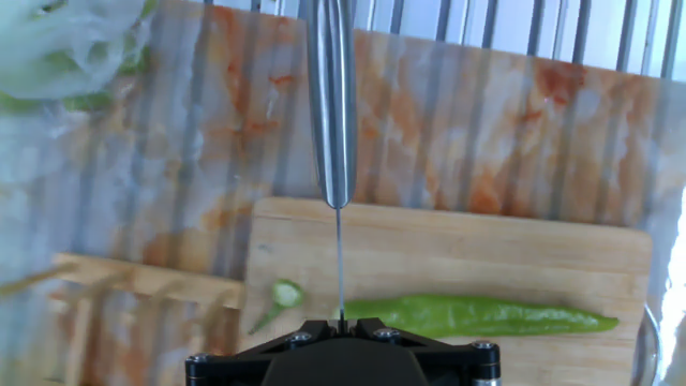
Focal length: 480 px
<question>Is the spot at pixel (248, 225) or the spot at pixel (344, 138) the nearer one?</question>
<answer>the spot at pixel (344, 138)</answer>
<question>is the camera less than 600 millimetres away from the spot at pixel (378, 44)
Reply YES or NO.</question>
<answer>YES</answer>
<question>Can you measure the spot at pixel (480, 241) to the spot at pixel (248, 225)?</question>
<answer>199 millimetres</answer>
